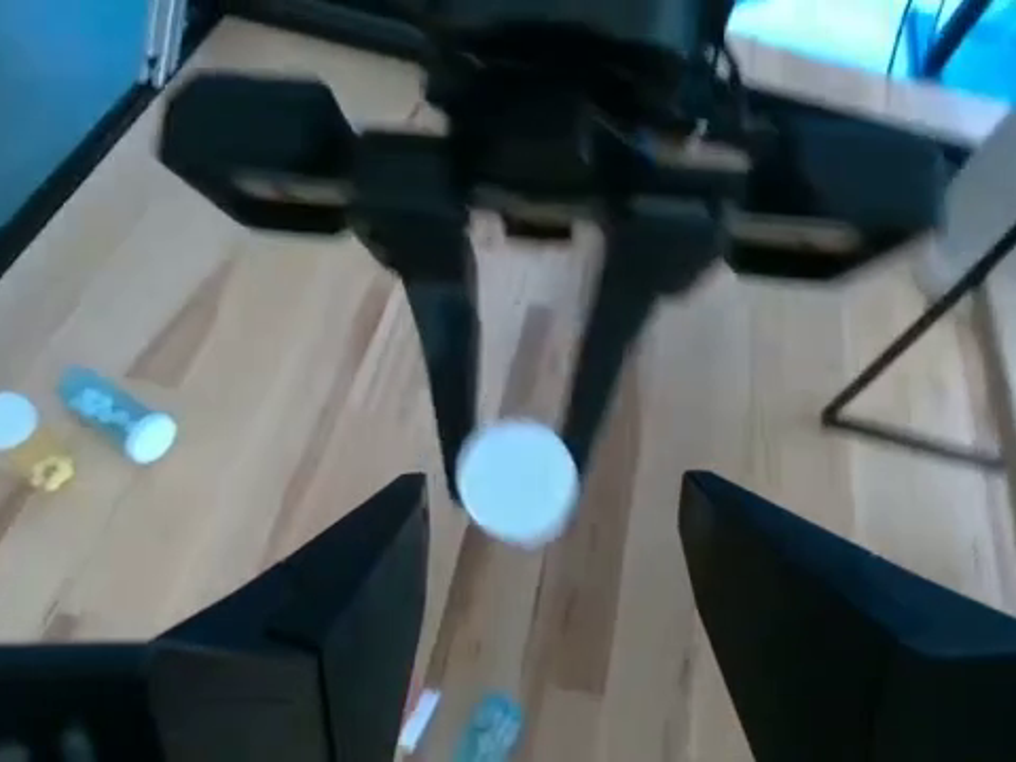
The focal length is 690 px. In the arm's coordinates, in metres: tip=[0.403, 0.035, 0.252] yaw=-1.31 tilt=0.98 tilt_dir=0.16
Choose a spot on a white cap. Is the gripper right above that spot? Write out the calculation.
White cap: pixel (517, 477)
Going straight down, the gripper lands at: (440, 739)
Error right in the picture ≈ -0.003 m
Error up in the picture ≈ 0.017 m
Picture right, in the arm's axes = (cos(yaw), sin(yaw)) = (cos(-1.31), sin(-1.31)) = (0.258, -0.966)
Picture up, in the arm's axes = (-sin(yaw), cos(yaw)) = (0.966, 0.258)
Move = error right · picture right + error up · picture up = -0.003 · (0.258, -0.966) + 0.017 · (0.966, 0.258) = (0.016, 0.007) m
New position = tip + move = (0.403, 0.035) + (0.016, 0.007) = (0.419, 0.042) m
Length of the move = √(0.016² + 0.007²) = 0.017 m
Lined up (within 0.02 m)? 0.017 < 0.02, so yes
